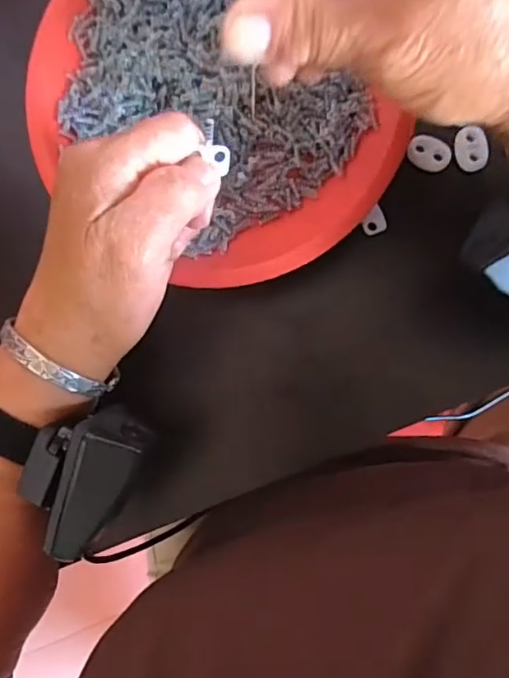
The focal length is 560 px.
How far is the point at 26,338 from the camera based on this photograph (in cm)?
22.9

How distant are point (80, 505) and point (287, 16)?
19.6 cm

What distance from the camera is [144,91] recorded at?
31.2 centimetres

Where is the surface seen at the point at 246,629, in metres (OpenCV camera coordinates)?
(-0.003, 0.105, 0.191)

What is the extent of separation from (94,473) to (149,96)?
204 millimetres

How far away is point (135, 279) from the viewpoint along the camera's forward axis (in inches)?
8.31

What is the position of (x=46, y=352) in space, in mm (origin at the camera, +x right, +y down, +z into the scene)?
(-86, 7, 228)

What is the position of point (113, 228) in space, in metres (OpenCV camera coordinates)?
(-0.052, -0.039, 0.207)

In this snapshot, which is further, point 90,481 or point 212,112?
point 212,112

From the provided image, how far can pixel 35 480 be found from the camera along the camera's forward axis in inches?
8.83

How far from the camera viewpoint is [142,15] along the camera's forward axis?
1.032 ft

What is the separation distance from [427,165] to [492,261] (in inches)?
3.96

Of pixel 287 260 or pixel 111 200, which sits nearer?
pixel 111 200

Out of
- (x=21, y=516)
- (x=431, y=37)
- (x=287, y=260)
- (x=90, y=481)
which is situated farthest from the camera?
(x=287, y=260)

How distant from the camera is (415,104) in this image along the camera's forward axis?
0.709ft

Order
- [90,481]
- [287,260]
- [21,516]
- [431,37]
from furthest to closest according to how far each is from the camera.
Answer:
1. [287,260]
2. [21,516]
3. [90,481]
4. [431,37]

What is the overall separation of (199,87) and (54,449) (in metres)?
0.204

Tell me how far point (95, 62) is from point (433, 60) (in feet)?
0.637

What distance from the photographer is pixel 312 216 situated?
0.304m

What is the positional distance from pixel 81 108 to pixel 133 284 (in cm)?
15.3

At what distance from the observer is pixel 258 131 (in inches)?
12.34

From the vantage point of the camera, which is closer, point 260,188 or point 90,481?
point 90,481

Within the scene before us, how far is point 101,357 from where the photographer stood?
234 millimetres
